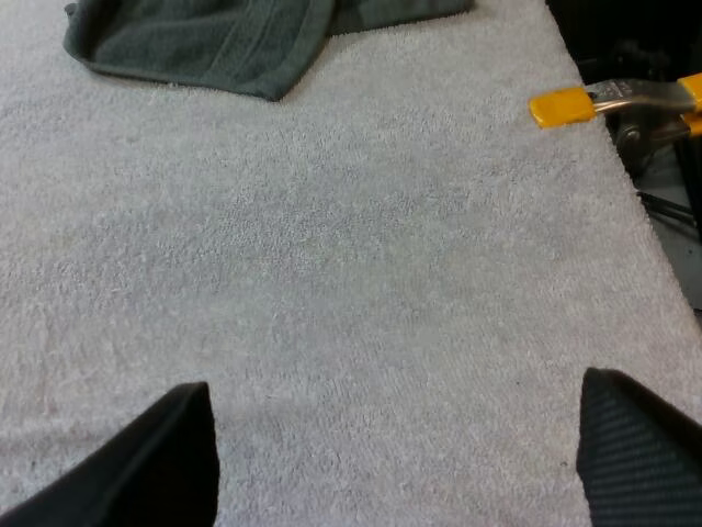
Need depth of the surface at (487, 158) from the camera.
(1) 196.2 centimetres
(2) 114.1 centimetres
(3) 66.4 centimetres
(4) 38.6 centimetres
(4) 38.6 centimetres

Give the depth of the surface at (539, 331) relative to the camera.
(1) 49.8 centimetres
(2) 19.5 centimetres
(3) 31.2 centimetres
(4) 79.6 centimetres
(3) 31.2 centimetres

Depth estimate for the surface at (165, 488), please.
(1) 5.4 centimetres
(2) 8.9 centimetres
(2) 8.9 centimetres

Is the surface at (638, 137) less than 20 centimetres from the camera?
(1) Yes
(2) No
(2) No

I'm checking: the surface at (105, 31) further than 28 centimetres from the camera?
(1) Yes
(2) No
(1) Yes

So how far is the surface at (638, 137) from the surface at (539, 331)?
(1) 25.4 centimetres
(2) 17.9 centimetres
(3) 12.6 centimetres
(2) 17.9 centimetres

